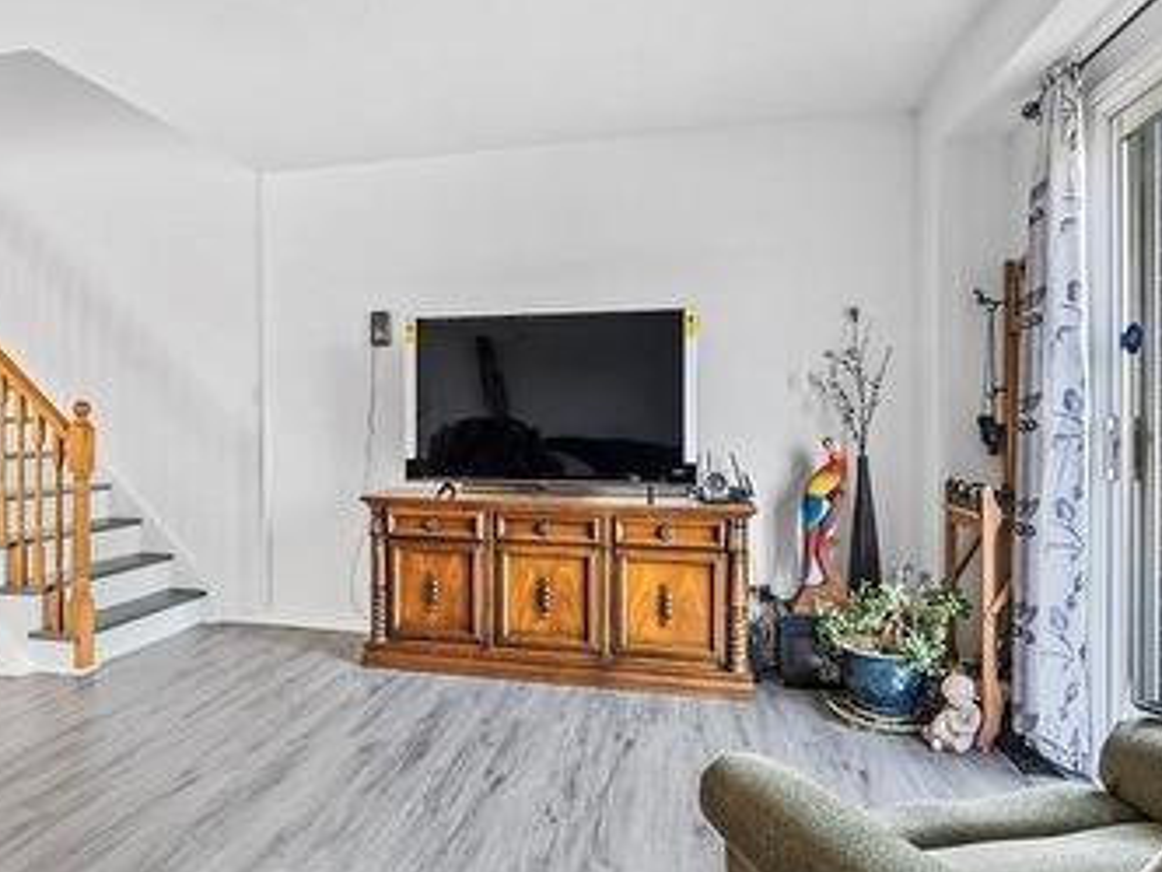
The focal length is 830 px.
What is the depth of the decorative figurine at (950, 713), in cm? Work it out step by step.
Edges: (970, 675), (938, 752)
True span ≈ 28.3 cm
Span in pixels = sqrt((970 - 938)^2 + (752 - 675)^2) = 83 px
Distance from the camera = focal length * true span / span in pixels = 830 * 28.3 / 83 = 283.0 cm
